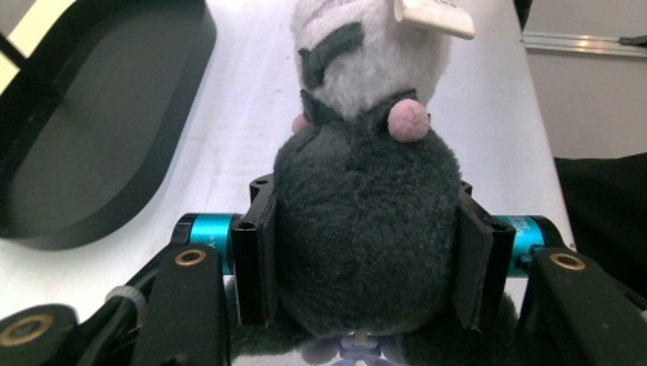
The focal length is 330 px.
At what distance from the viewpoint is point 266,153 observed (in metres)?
0.28

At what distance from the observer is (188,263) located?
0.06 meters

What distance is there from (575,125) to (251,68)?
43.45 inches

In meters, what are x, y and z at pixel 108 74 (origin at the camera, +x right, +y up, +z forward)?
(-0.217, 0.109, 0.334)

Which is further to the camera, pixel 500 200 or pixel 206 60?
pixel 206 60

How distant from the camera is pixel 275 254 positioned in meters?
0.07

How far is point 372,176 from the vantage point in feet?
0.22

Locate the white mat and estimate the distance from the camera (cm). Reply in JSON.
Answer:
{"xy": [504, 114], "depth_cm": 27.5}

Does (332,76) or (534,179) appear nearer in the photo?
(332,76)

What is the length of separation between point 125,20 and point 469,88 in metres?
0.37

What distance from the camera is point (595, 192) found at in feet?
1.13

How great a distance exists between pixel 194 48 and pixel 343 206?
0.962 feet

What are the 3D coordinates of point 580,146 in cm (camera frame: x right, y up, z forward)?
(77.0, 10.8, 99.1)

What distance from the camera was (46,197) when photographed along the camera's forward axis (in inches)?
10.72

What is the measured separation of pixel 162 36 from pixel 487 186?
1.152 feet

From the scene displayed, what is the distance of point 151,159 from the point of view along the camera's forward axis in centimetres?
25.3

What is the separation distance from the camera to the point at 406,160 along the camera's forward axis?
6.9cm

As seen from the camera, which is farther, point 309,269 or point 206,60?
point 206,60
